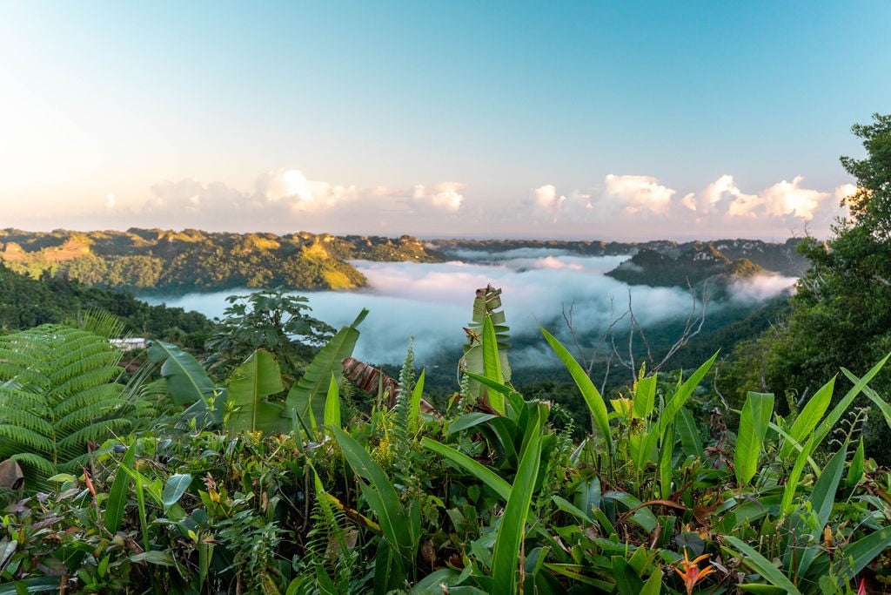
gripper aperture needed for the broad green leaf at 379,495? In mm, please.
Approximately 80 mm
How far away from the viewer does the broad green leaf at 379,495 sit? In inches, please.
Approximately 67.7 in
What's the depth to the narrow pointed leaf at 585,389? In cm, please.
Approximately 188.7 cm
